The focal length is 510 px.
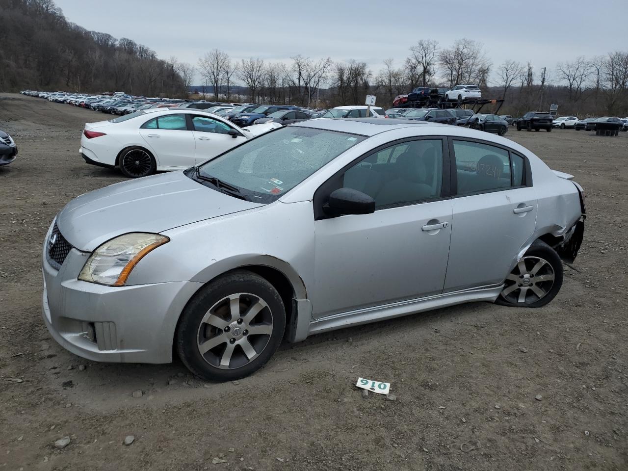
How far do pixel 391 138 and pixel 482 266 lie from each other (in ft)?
4.30

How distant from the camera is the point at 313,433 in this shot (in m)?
2.75

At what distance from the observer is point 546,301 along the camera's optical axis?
15.2 ft

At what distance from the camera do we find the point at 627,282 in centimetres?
539

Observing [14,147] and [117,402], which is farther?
[14,147]

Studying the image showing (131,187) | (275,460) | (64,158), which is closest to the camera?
(275,460)

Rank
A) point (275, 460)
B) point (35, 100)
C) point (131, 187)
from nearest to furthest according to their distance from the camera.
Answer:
point (275, 460) < point (131, 187) < point (35, 100)

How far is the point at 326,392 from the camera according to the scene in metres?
3.14

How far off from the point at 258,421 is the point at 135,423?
2.17ft

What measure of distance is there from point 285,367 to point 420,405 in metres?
0.91

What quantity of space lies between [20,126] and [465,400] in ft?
95.3

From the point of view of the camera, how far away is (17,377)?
3127 millimetres

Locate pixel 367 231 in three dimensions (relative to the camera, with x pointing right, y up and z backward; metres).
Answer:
(0.36, 0.03, -3.43)

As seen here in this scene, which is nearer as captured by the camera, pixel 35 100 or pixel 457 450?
pixel 457 450

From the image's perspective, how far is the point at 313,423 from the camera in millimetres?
2830

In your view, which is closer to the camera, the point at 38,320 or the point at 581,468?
the point at 581,468

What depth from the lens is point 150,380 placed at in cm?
316

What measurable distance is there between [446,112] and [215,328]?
2831 cm

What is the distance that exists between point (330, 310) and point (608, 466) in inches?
69.7

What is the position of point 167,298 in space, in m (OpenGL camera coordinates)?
(-0.81, -0.35, -2.82)

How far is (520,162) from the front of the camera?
14.4ft

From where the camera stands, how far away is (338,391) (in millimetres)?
3150

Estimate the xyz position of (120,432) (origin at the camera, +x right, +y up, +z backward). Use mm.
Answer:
(-1017, -1035, -2672)
